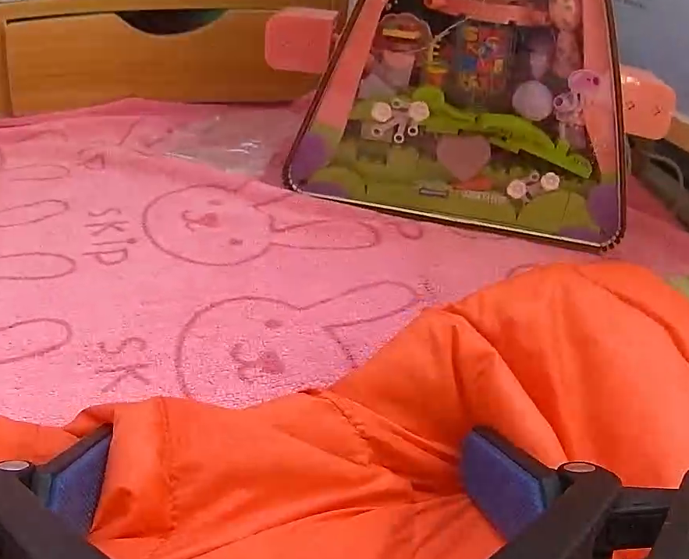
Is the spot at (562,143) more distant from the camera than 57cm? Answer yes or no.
no
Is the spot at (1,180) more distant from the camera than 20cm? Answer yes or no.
yes
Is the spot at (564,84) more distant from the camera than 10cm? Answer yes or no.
yes
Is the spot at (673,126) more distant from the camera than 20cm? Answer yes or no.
yes
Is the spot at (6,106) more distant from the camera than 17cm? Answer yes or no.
yes
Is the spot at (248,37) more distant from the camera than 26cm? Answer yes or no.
yes
